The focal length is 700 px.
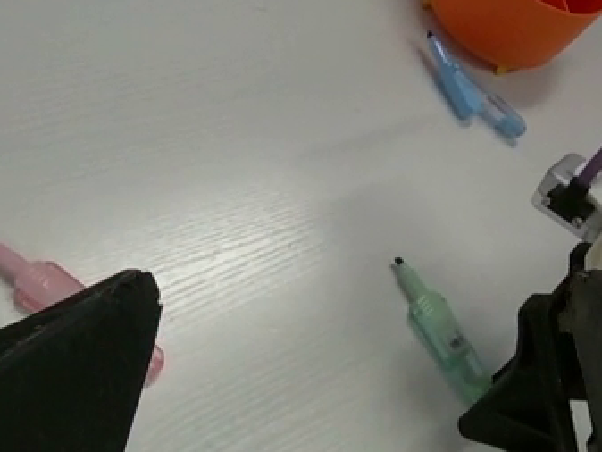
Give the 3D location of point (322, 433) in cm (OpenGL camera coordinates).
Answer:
(1.3, -11.9, -40.7)

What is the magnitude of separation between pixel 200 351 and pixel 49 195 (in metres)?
0.122

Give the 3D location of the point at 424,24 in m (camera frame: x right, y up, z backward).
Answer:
(0.106, 0.173, -0.587)

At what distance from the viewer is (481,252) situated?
1.657 ft

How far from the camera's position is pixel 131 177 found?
0.433 metres

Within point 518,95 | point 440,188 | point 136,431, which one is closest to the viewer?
point 136,431

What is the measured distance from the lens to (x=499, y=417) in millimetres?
387

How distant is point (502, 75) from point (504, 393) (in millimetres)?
321

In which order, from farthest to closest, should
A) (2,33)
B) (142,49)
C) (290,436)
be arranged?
(142,49), (2,33), (290,436)

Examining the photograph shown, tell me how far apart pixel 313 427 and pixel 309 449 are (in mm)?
12

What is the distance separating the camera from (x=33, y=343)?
0.352 feet

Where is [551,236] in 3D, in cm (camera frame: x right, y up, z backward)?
(19.9, -0.9, -53.6)

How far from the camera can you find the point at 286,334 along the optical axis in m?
0.425

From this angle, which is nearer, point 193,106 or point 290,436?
point 290,436

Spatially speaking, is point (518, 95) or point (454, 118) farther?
point (518, 95)

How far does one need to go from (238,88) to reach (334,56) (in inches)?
3.52

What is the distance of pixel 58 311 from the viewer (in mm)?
121

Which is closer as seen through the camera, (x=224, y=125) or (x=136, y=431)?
(x=136, y=431)

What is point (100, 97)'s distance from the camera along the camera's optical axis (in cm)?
44.9

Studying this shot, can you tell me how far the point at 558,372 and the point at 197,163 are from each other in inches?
9.90

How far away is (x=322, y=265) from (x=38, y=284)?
16.6 cm

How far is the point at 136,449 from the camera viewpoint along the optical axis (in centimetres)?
37.0

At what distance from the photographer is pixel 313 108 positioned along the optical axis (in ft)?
1.660
